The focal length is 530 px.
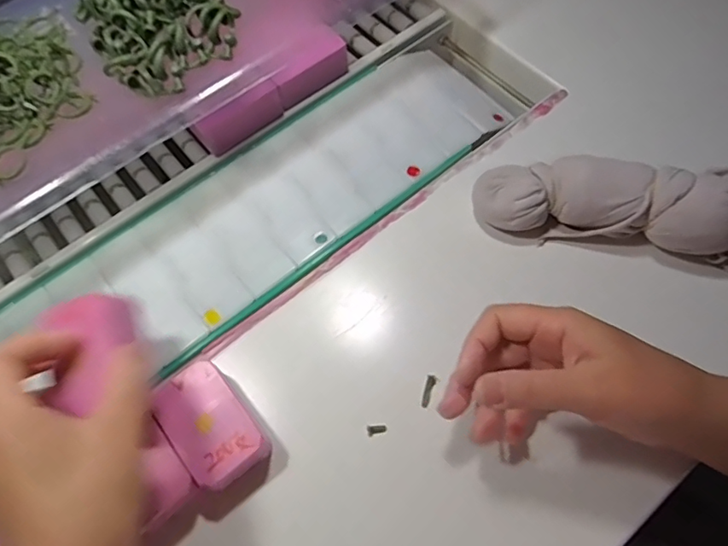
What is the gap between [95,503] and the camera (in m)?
0.230

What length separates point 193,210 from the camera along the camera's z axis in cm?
41.3

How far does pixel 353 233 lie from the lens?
0.405 metres

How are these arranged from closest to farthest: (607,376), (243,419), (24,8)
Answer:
(607,376) < (243,419) < (24,8)

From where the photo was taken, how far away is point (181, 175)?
0.440 metres

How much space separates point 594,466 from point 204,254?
0.304m

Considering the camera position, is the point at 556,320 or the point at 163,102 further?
the point at 163,102

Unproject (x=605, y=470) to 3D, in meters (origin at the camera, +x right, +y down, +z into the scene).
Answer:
(0.150, 0.123, 0.331)

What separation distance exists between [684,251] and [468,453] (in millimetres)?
207

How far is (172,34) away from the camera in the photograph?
34.3cm

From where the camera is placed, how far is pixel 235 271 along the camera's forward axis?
392 millimetres

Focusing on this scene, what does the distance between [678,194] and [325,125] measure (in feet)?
0.873

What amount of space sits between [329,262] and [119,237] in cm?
16.3

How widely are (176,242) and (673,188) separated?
355mm

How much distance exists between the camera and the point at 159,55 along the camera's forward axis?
0.337 m

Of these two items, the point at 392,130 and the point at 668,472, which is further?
the point at 392,130

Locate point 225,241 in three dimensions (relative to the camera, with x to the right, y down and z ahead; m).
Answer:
(-0.105, -0.024, 0.402)

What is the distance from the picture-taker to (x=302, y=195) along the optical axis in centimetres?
41.4

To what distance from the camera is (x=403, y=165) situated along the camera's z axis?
42.4cm

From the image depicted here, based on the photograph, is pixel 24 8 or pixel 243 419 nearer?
pixel 243 419

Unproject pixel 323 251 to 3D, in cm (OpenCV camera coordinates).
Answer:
(-3.0, -1.6, 39.7)

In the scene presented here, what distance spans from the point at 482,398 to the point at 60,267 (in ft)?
1.070

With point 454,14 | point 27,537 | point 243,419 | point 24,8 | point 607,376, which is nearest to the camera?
point 27,537
